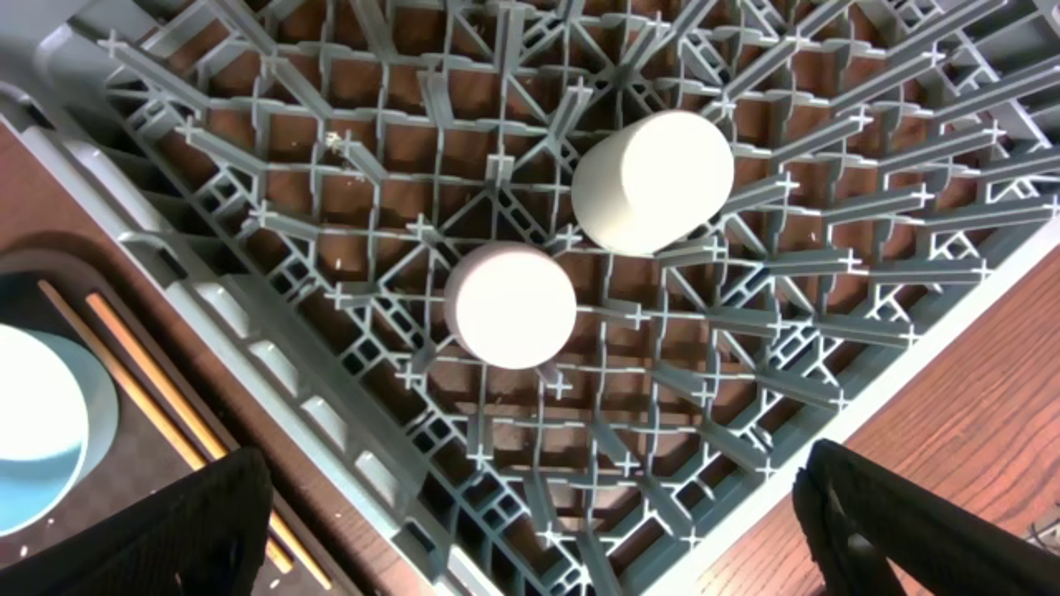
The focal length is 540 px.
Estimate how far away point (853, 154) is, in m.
0.354
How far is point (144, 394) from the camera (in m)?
0.339
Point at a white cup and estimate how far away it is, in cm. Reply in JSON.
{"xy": [653, 176], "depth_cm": 25.7}
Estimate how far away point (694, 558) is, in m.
0.343
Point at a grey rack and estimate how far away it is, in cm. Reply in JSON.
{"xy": [116, 101], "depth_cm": 32.7}
